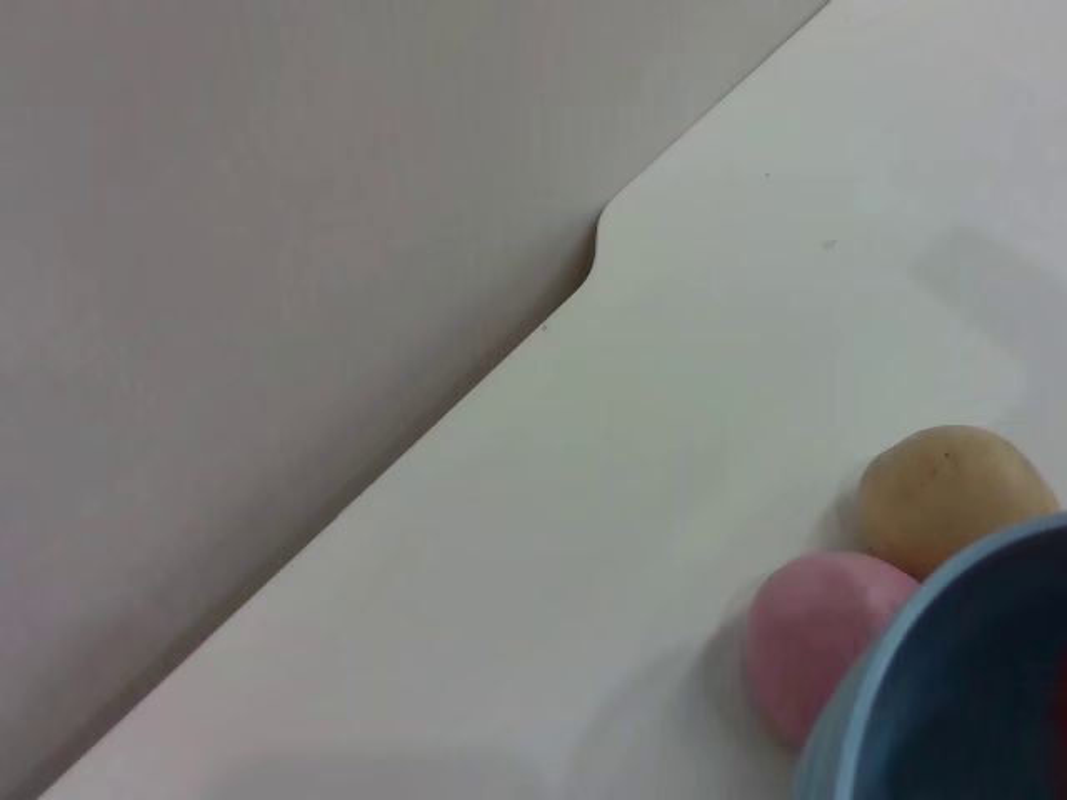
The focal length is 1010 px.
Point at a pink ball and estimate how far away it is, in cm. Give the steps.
Position in the image: (827, 604)
Edge pixels: (755, 701), (862, 556)
Span in pixels = √((862 - 755)² + (701 - 556)²) = 180 px
Real span ≈ 5.5 cm
Distance = focal length × real span / span in pixels = 1010 × 5.5 / 180 = 30.9 cm
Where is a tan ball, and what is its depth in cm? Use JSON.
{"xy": [954, 484], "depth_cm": 32.0}
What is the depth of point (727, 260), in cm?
45.3
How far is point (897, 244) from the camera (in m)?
0.453
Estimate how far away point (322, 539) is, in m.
0.373
